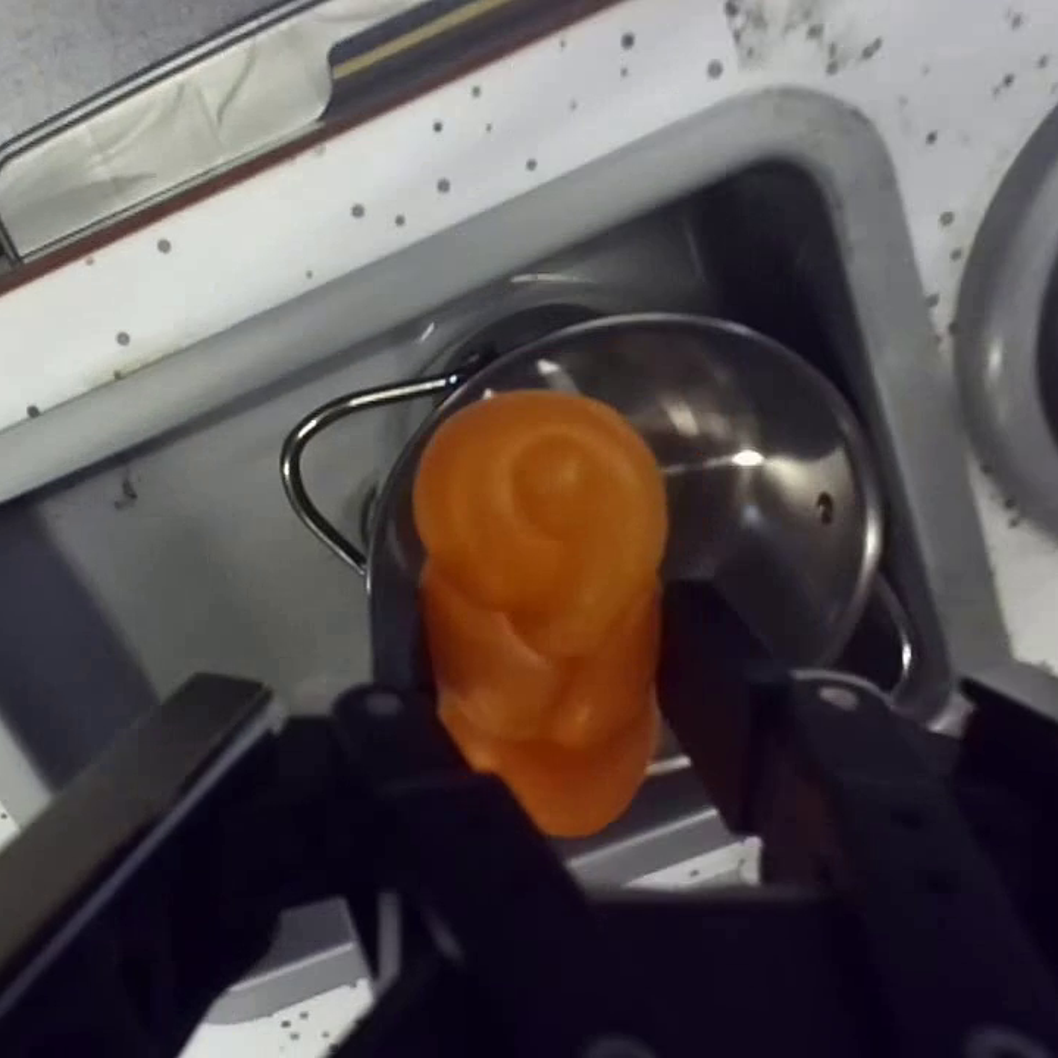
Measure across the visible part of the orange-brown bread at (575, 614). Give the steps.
Physical span ≈ 3.3 cm
Opposite edges: (423, 614), (660, 614)
Span in pixels = 660 - 423 = 237 px
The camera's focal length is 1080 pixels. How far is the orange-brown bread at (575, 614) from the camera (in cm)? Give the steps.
Depth = focal length * physical span / span in pixels = 1080 * 3.3 / 237 = 15.0 cm
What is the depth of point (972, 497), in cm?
25.9
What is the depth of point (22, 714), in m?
0.288
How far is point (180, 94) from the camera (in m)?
0.332
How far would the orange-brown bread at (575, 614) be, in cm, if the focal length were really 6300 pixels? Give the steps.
Depth = focal length * physical span / span in pixels = 6300 * 3.3 / 237 = 87.7 cm
